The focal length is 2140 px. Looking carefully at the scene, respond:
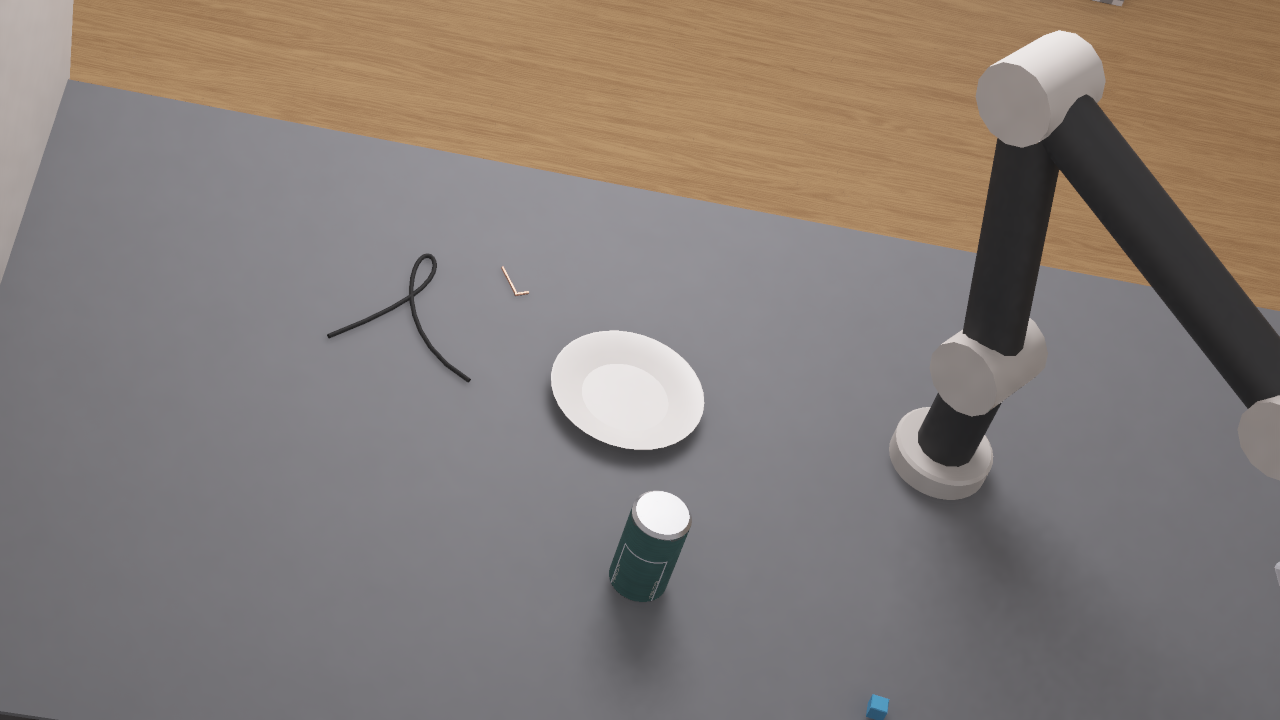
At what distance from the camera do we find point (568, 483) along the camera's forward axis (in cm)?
243.2

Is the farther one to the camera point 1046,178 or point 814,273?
point 814,273

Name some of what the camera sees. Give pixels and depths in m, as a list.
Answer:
- cube (877, 707): 2.297 m
- plate (627, 390): 2.544 m

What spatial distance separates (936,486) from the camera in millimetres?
2528

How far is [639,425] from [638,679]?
0.355 meters

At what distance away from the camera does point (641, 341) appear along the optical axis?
258.6 cm

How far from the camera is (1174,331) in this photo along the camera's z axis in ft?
9.348

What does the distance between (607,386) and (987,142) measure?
2018mm

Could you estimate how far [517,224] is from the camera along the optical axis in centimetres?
269.8

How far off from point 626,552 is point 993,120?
0.600m

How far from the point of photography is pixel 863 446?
2.577m

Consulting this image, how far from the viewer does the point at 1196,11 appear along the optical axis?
4854 mm

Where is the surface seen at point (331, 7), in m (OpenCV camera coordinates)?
(-0.601, -0.687, 4.166)

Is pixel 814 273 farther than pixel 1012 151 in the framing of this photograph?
Yes

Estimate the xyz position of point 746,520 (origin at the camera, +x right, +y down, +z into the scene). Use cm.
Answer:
(12.2, 18.5, 245.6)

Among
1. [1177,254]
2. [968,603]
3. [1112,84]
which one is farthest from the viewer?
[1112,84]

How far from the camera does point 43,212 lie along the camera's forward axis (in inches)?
99.46

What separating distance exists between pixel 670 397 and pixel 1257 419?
0.687 m
